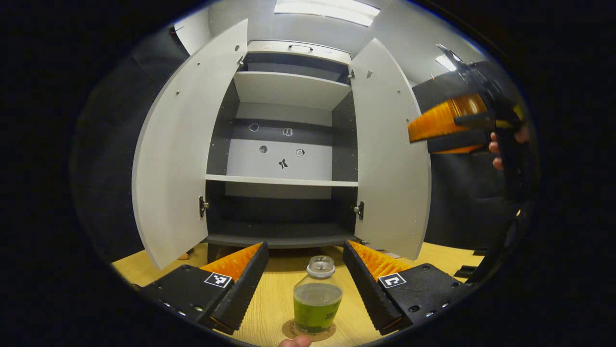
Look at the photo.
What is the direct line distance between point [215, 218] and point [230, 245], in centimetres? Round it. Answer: 14 centimetres.
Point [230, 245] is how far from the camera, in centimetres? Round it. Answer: 34 centimetres.
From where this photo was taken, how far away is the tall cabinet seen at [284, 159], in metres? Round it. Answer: 0.66 metres.
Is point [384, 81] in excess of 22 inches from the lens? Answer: No.
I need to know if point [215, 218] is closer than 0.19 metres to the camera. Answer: No.
